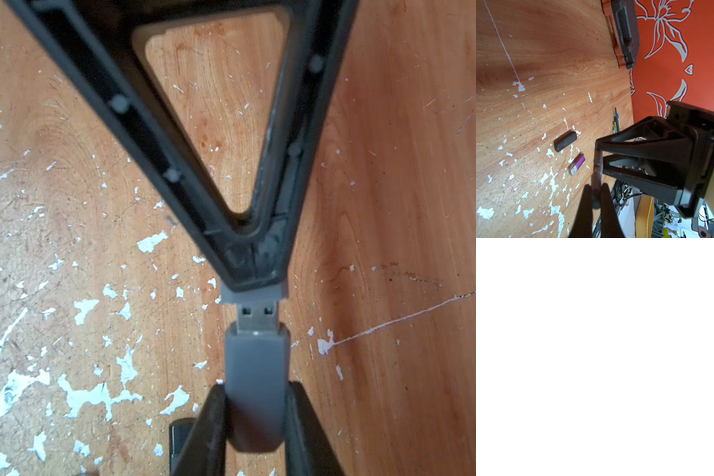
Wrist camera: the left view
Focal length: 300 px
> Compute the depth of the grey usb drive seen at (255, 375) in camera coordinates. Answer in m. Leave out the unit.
0.086
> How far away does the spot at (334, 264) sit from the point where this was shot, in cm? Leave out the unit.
22.6
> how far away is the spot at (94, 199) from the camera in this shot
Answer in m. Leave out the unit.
0.209
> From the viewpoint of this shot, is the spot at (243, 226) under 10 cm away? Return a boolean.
true
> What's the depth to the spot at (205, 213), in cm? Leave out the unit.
6.7
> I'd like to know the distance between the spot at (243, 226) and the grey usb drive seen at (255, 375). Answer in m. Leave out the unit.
0.042
